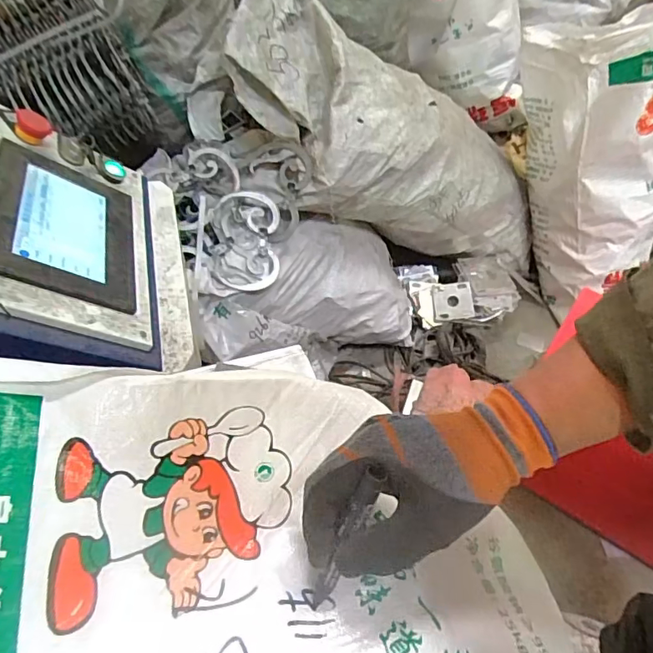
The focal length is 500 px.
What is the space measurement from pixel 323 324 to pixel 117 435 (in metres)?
0.80

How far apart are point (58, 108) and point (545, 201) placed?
112.9 centimetres

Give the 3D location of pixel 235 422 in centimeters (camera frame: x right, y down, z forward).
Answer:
(-7.2, 7.5, 39.7)

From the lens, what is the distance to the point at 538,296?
1.42m

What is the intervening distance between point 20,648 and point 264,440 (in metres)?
0.19

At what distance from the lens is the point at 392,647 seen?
339mm

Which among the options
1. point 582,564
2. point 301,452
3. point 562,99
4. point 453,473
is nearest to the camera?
point 453,473

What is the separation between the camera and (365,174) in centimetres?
102.8

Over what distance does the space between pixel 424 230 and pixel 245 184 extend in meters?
0.45

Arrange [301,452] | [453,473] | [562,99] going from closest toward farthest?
[453,473] < [301,452] < [562,99]

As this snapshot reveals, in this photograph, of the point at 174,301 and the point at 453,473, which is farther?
the point at 174,301

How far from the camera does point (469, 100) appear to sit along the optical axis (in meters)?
1.44

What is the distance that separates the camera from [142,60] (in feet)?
3.56

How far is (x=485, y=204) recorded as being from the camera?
1261 millimetres

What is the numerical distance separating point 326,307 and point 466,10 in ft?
2.86

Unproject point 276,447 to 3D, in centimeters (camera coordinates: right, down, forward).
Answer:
(-4.0, 9.7, 40.2)

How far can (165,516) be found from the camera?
35.6cm

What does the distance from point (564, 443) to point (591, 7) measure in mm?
1812

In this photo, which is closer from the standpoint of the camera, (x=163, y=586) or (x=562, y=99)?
(x=163, y=586)

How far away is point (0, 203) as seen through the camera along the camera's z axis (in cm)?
49.9

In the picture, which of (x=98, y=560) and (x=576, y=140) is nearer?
(x=98, y=560)

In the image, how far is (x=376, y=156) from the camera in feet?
3.37

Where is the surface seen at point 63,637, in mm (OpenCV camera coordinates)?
(-151, 179, 289)
